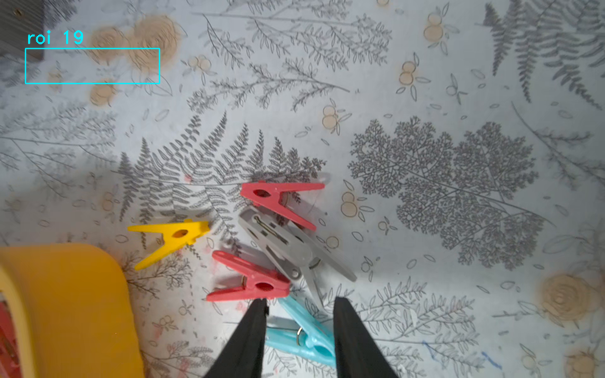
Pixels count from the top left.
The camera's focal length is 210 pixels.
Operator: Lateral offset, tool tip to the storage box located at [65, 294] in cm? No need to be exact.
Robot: The lateral offset of the storage box located at [65, 294] from the gripper fingertips is 12cm to the left.
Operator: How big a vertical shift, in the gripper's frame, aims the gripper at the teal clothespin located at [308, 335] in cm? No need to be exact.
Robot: In the wrist camera image, the vertical offset of the teal clothespin located at [308, 335] from the gripper's pointing line is 5cm down.
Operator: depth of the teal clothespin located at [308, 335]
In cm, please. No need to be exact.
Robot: The camera's distance to the teal clothespin located at [308, 335] comes out to 13cm.
